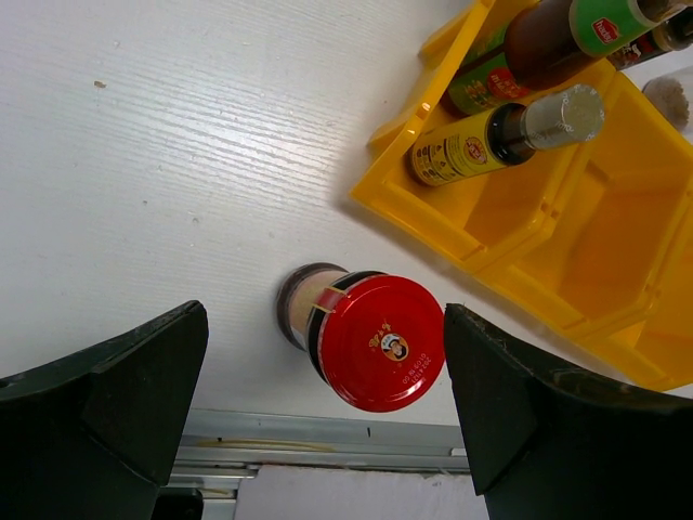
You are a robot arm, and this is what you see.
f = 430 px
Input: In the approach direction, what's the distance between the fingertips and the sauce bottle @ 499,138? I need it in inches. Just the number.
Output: 5.1
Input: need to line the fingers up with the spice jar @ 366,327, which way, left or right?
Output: right
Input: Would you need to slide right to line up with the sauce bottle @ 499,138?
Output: yes
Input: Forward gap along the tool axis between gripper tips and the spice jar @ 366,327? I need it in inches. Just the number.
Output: 0.8
